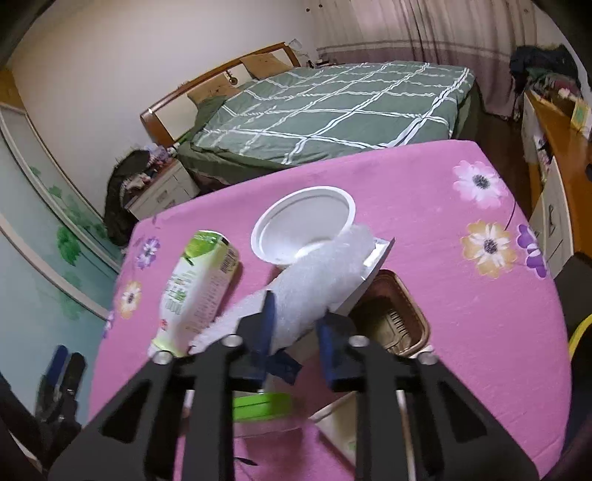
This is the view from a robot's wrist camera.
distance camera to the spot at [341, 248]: 13.8 cm
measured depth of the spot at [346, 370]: 6.6 cm
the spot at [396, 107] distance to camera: 75.8 cm
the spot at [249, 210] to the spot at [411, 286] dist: 21.8 cm
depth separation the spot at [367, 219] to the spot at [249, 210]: 7.1 cm
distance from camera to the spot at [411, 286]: 17.3 cm
